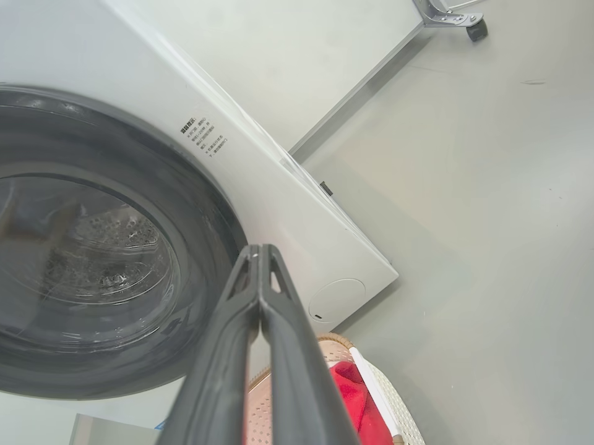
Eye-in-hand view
Which lies at the greater depth: the spot at (107, 356) or the spot at (195, 88)?
spot at (107, 356)
Camera-to-spot at (24, 83) range (inches)? Digits only.
11.5
What's the length of the vector from the spot at (107, 356) to the spot at (454, 223) (inches)? Digits only.
27.1
camera to the spot at (454, 223) distance pls
Give it in inches. Digits only.
25.4
Please estimate how far the spot at (195, 88) lies from the spot at (24, 83). Give it in inches. Digits only.
6.7
Give the depth of the spot at (294, 220) relative to the camera. Give it in inches. Digits only.
18.3
